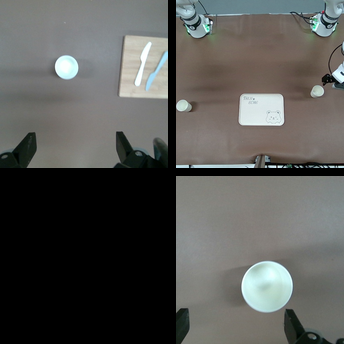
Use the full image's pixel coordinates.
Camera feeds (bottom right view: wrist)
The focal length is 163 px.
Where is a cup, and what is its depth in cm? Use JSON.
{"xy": [267, 285], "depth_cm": 32.5}
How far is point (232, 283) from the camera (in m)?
0.325
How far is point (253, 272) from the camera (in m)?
0.324
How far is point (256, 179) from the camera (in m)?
0.319
